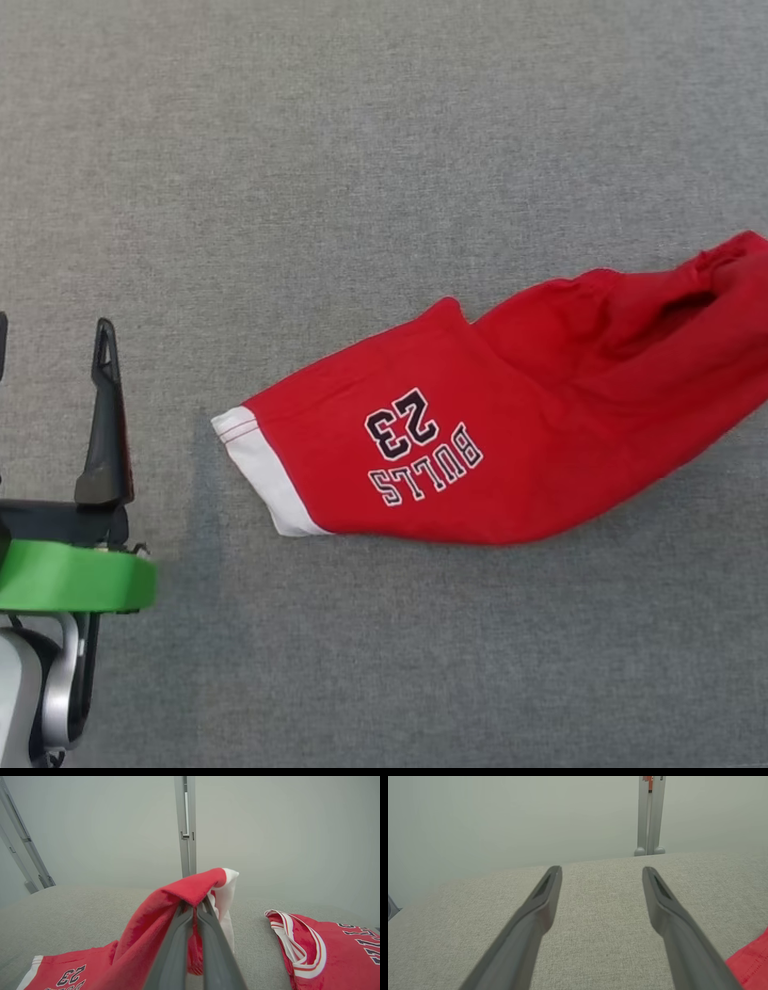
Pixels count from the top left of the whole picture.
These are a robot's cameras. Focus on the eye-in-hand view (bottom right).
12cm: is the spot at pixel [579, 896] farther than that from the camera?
Yes.
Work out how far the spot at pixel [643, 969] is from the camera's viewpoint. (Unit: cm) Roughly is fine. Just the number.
20
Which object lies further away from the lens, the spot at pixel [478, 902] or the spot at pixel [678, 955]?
spot at pixel [478, 902]
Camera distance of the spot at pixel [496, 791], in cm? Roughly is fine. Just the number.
60
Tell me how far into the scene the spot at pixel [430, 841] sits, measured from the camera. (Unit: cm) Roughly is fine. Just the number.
69
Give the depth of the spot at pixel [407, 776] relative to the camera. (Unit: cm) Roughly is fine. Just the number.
57
